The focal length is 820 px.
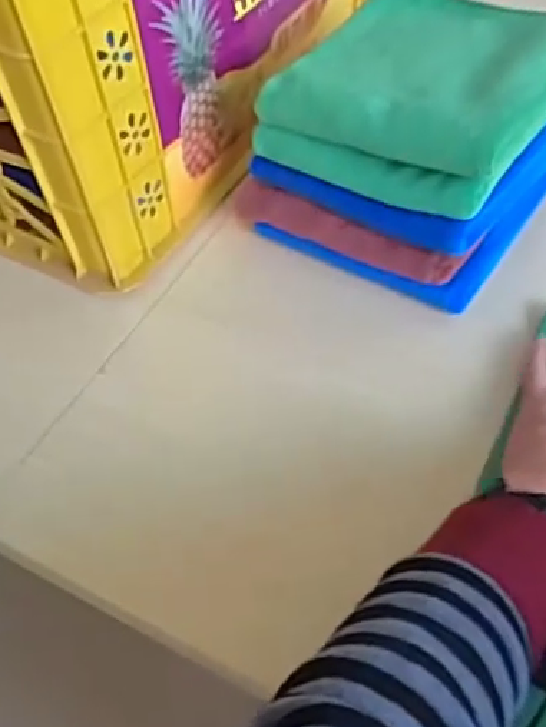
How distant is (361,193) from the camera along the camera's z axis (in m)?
0.55

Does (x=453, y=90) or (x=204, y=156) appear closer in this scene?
(x=453, y=90)

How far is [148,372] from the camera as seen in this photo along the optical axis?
59.8 centimetres

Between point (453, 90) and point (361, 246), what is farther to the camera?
point (361, 246)

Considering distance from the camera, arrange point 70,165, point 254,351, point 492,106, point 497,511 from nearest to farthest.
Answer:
1. point 497,511
2. point 492,106
3. point 70,165
4. point 254,351

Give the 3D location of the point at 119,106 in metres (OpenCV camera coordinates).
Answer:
(-0.100, -0.169, 0.545)

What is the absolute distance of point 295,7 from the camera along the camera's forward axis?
685 millimetres

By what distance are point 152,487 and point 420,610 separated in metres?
0.29

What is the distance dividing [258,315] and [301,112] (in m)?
0.15

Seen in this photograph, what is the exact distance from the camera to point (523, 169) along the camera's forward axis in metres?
0.57

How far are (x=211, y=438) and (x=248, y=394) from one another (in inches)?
1.66

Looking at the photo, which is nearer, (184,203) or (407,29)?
(407,29)

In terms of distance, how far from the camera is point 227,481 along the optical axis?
1.908ft

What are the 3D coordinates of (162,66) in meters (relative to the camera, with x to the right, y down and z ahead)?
(-0.075, -0.201, 0.563)

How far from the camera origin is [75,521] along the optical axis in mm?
551

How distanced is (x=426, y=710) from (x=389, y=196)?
34.3 centimetres

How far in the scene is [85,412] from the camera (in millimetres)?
580

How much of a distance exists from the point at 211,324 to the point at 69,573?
7.98 inches

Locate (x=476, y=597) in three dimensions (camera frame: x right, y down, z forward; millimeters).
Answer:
(85, 97, 336)

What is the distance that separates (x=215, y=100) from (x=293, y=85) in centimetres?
11.7

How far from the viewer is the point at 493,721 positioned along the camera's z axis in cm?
31.1

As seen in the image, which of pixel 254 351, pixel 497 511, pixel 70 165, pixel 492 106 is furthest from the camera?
pixel 254 351

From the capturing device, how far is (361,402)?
58.5 centimetres
